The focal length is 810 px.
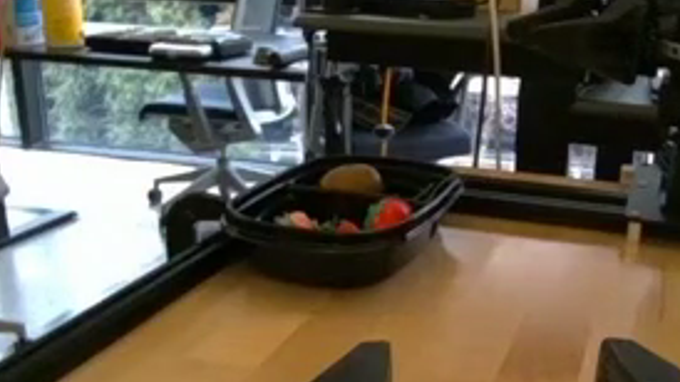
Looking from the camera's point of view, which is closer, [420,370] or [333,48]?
[420,370]

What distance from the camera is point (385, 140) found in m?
2.45

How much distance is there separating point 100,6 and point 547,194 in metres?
3.09

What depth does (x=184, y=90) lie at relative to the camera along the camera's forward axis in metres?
2.85

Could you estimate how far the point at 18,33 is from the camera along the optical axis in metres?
2.25

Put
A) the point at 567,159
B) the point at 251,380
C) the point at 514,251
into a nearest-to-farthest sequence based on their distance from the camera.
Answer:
the point at 251,380
the point at 514,251
the point at 567,159

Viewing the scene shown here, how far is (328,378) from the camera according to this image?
92 mm

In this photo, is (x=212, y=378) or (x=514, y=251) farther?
(x=514, y=251)

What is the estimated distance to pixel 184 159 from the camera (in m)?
3.56

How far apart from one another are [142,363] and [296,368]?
0.301ft

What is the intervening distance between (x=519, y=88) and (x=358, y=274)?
54.6 centimetres

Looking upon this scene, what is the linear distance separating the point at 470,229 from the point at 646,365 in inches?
25.30

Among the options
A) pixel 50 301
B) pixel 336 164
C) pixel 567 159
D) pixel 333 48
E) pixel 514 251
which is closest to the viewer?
pixel 514 251

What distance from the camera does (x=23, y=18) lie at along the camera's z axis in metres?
2.25

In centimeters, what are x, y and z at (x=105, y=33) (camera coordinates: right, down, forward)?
(-63.4, -42.8, 231.3)

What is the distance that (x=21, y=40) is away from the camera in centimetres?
224.8

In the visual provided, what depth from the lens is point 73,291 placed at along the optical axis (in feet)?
8.25

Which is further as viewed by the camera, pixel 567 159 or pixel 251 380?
pixel 567 159

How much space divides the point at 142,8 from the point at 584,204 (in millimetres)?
3026

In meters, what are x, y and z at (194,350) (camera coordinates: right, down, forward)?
(-0.088, 0.099, 0.503)

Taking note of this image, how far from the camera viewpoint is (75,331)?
1.650 feet

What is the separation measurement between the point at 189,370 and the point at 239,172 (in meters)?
2.69

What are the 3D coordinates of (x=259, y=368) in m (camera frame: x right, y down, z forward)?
(-0.047, 0.106, 0.480)
